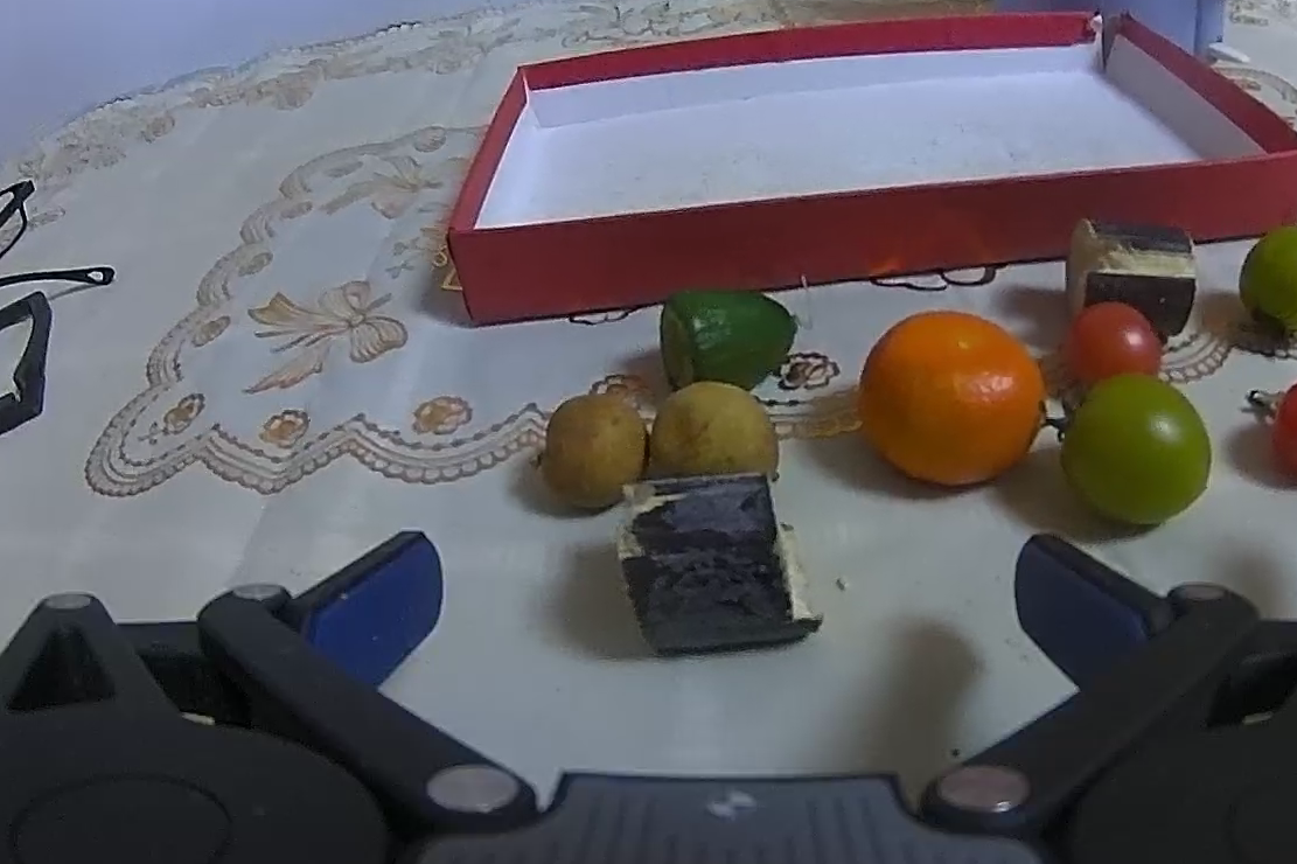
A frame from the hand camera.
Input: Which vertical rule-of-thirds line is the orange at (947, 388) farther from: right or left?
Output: Left
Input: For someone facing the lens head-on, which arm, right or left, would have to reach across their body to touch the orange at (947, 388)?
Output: Right
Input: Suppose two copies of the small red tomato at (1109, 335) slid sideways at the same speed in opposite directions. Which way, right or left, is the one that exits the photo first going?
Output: Right
